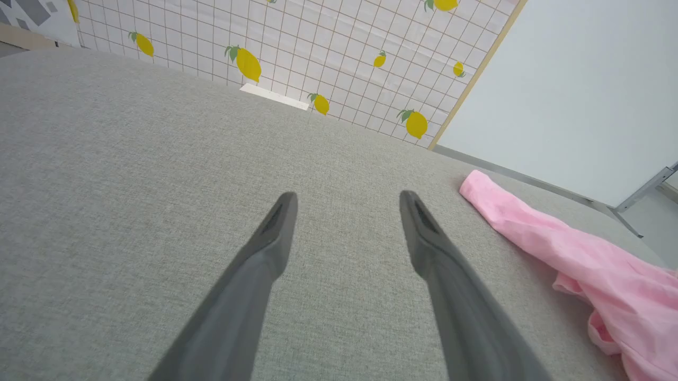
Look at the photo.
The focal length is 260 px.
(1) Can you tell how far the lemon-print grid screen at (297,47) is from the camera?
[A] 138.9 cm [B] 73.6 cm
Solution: [B]
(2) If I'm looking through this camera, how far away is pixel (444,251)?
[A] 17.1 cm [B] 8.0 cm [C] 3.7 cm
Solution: [B]
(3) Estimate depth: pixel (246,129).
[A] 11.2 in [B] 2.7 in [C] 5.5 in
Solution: [A]
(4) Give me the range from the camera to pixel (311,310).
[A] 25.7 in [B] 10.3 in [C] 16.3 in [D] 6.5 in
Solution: [D]
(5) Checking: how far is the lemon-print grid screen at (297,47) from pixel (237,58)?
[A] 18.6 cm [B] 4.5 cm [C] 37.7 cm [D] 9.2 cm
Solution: [A]
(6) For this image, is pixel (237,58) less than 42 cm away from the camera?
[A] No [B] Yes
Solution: [A]
